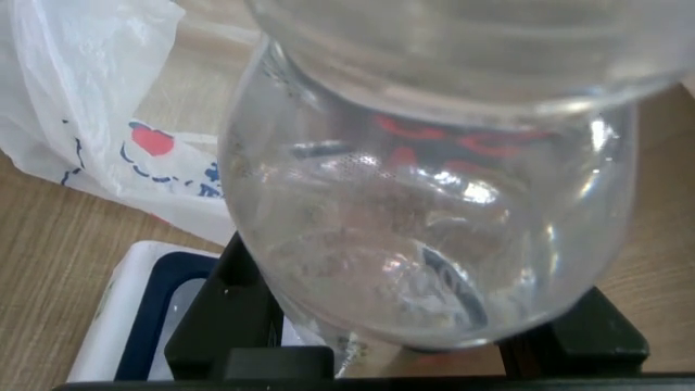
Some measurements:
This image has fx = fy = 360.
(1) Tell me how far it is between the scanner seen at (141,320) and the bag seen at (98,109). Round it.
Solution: 9 cm.
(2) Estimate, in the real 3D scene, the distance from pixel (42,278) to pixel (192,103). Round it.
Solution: 17 cm.
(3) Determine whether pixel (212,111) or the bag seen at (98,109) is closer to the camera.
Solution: The bag seen at (98,109).
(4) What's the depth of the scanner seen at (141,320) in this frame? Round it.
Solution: 16 cm.
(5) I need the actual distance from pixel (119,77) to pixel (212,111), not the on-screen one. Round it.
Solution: 13 cm.
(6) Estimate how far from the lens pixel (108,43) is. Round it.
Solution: 17 cm.
